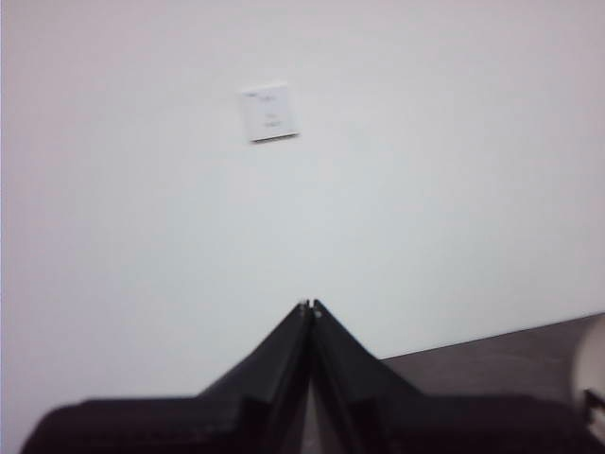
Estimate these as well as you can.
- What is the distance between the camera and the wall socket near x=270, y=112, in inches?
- 30.8 in
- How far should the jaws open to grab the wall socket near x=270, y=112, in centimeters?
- 9.1 cm
